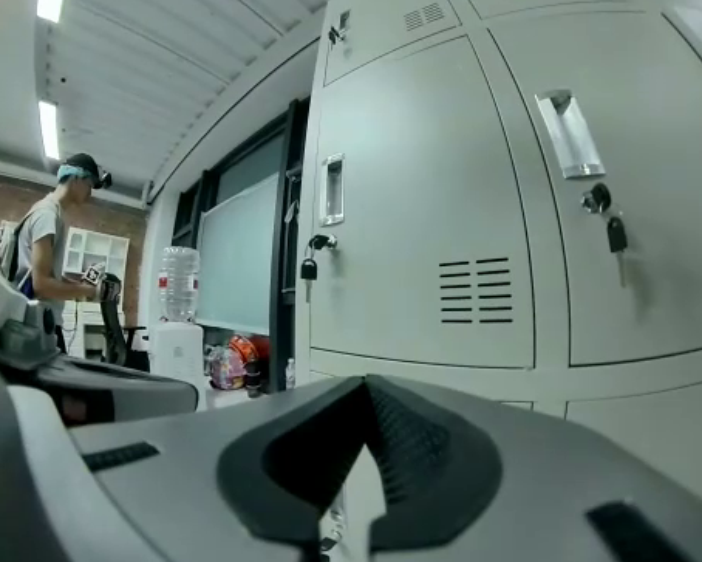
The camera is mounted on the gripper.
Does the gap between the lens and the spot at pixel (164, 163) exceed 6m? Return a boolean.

false

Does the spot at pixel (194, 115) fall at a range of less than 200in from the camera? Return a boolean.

true

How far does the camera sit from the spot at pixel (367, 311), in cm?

25.9cm

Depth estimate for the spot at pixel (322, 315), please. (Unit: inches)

11.7in

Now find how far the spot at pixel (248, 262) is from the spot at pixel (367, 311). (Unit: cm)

171.7cm

